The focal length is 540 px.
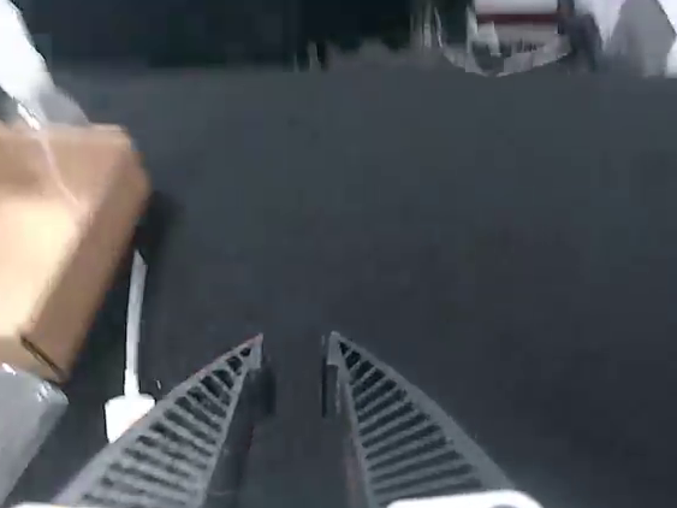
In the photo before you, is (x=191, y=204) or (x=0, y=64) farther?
(x=191, y=204)

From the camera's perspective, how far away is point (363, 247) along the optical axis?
336mm

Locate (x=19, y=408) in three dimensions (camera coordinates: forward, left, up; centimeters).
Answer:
(28.1, 16.8, -8.2)

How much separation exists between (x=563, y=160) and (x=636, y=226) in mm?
63

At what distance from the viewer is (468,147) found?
1.245 ft

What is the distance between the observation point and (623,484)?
25.3 cm

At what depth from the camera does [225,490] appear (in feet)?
0.32

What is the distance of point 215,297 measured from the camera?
12.69 inches

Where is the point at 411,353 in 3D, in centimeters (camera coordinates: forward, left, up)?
(29.4, -3.9, -5.3)

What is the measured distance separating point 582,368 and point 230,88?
0.32 m

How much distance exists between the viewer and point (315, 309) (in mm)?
313

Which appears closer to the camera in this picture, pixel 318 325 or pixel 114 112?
pixel 318 325

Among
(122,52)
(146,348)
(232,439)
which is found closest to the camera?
(232,439)

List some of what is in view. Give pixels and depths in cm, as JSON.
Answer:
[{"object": "box", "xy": [21, 266], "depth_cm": 34.3}]

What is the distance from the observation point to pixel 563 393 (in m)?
0.28

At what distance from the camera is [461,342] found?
0.30 metres

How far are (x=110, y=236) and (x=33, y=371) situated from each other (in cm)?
8.8

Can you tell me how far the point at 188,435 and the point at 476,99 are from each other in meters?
0.37
